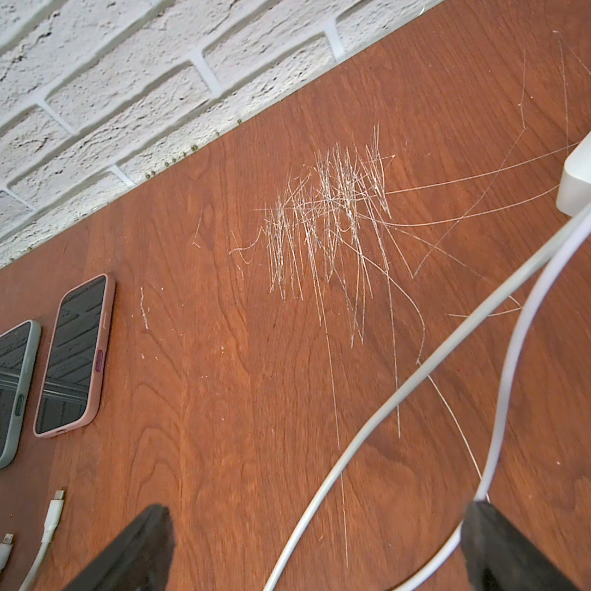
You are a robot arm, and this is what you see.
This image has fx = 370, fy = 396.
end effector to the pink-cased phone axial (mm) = 246
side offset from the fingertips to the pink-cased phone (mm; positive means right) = -251
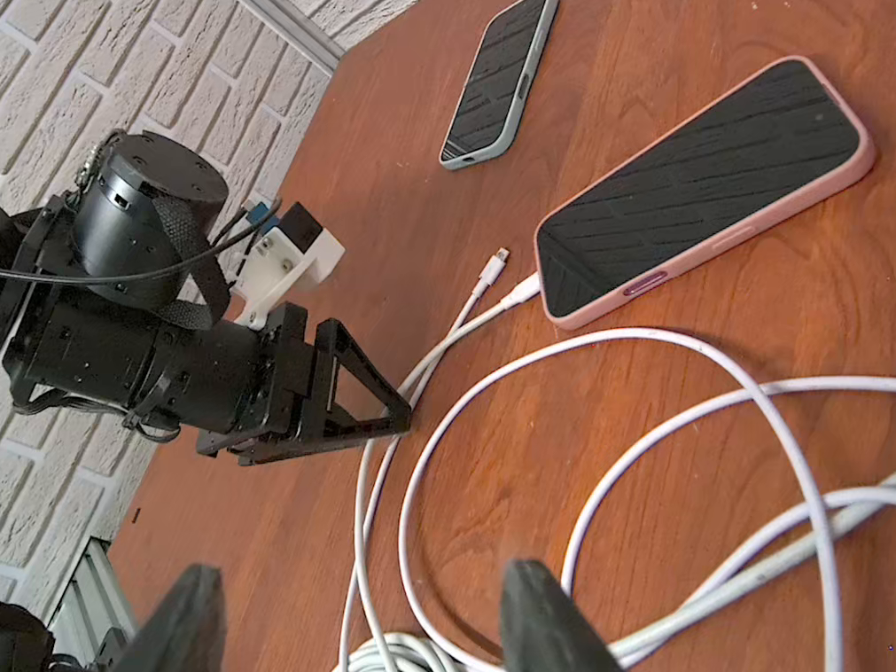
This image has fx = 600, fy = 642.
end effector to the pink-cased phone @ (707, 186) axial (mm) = 207
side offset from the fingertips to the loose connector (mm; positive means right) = +78
